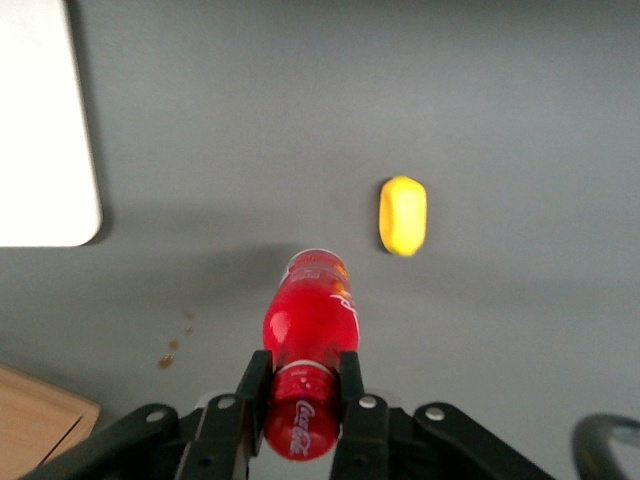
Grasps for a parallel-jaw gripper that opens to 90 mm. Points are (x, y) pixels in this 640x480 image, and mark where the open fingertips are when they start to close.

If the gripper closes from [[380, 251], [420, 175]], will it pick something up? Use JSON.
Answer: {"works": true}

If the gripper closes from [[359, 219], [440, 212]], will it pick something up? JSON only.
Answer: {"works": true}

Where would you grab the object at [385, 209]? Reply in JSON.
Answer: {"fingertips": [[370, 215], [429, 213]]}

